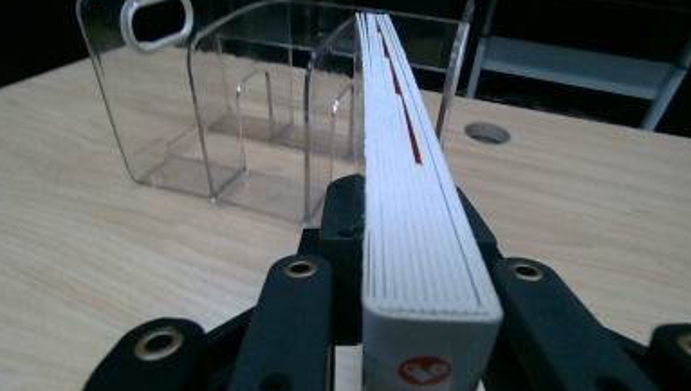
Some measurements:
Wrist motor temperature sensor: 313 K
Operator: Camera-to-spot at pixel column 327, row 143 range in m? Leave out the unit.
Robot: 0.286
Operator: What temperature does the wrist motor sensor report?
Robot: 313 K
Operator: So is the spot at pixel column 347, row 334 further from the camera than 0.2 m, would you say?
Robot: no
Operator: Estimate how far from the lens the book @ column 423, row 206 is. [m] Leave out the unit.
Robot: 0.075
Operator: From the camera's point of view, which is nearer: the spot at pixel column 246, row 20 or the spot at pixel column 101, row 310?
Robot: spot at pixel column 101, row 310
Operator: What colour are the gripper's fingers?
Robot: Black or very dark
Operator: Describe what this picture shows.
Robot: A dark gripper holds a white, book-like object upright over a light wooden table, with a clear plastic divided organiser behind it.
